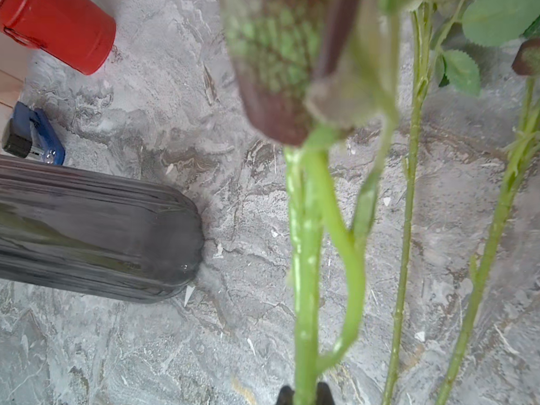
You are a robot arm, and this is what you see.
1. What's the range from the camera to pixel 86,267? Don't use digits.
ten inches
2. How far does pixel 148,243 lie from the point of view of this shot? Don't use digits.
eleven inches
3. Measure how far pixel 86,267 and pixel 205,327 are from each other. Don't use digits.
four inches
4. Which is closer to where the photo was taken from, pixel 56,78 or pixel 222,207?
pixel 222,207
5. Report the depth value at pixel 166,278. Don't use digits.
eleven inches
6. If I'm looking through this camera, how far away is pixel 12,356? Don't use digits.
eighteen inches
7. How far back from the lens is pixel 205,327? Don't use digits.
eleven inches
